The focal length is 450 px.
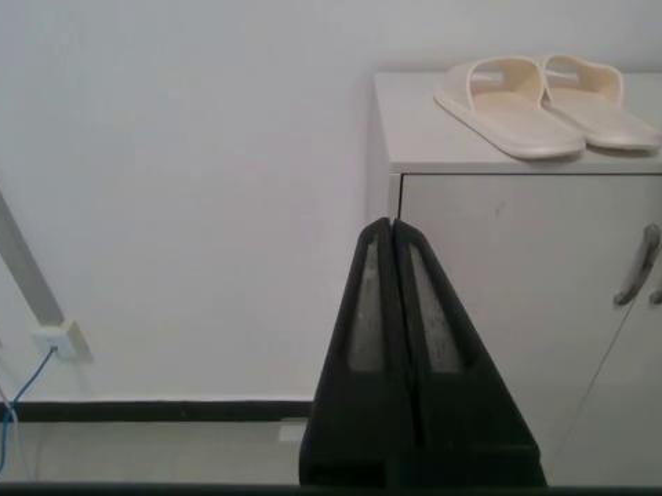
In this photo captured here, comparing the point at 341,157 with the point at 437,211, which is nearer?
the point at 437,211

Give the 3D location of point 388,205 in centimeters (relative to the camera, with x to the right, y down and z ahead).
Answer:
(3.9, -2.9, 30.9)

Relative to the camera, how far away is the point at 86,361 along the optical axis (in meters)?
0.762

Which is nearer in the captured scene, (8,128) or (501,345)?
(501,345)

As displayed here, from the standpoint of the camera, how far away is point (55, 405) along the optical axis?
0.821 m

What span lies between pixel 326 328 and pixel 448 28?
45.2 centimetres

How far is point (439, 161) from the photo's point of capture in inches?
11.60

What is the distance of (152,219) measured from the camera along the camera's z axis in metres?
0.606

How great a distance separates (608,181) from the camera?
1.002 feet

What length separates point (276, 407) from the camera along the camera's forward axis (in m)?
0.822

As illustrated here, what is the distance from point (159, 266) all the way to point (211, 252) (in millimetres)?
81

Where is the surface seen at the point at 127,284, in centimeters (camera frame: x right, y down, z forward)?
(-29.5, 5.3, 66.7)

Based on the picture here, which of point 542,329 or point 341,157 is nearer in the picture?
point 542,329

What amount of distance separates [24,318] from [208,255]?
1.059ft

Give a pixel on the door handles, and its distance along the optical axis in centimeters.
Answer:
[648,259], 33.4 centimeters

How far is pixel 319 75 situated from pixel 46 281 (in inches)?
19.40

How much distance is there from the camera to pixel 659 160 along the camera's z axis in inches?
11.83

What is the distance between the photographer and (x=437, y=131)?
0.340 m
